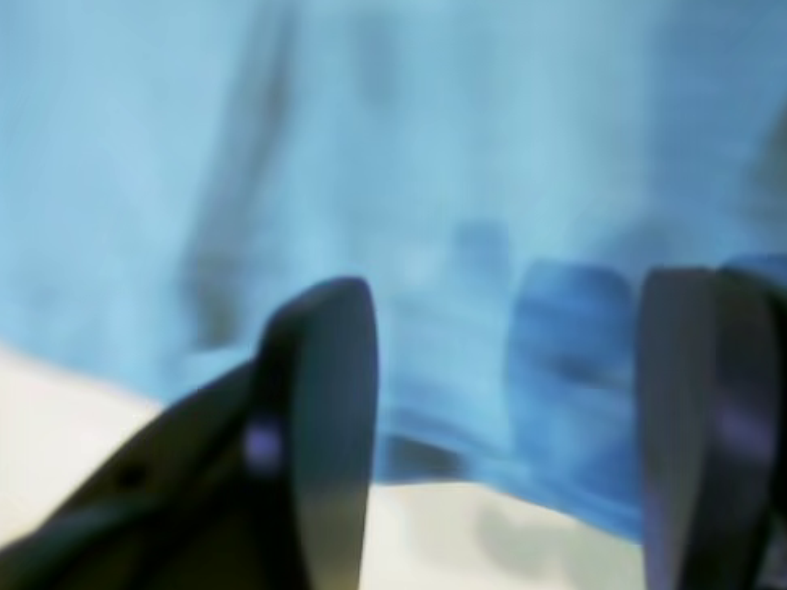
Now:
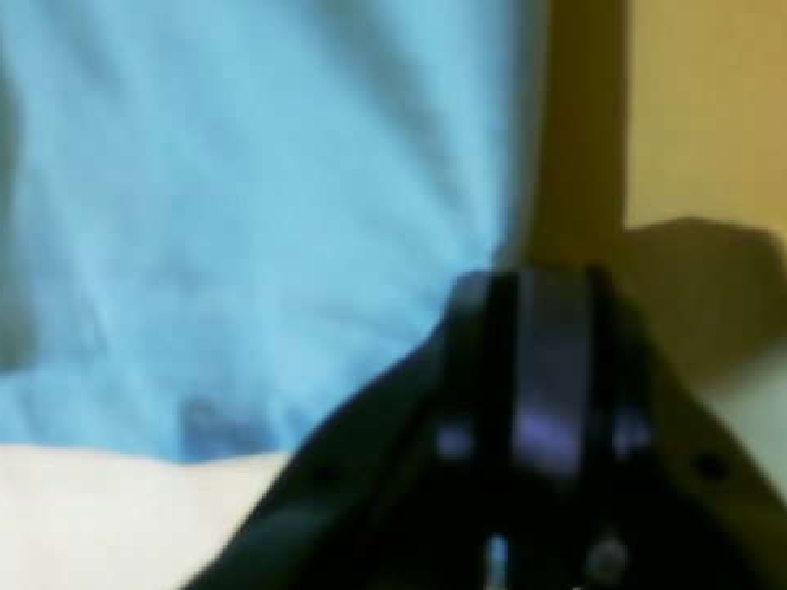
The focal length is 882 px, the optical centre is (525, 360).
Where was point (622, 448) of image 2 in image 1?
on the gripper
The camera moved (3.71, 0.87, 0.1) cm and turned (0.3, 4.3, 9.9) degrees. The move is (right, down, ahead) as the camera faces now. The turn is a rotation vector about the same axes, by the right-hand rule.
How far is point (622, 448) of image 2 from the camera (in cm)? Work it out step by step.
Same point in image 1: it moves with the camera, so can't triangulate
Depth ≈ 9.2 cm
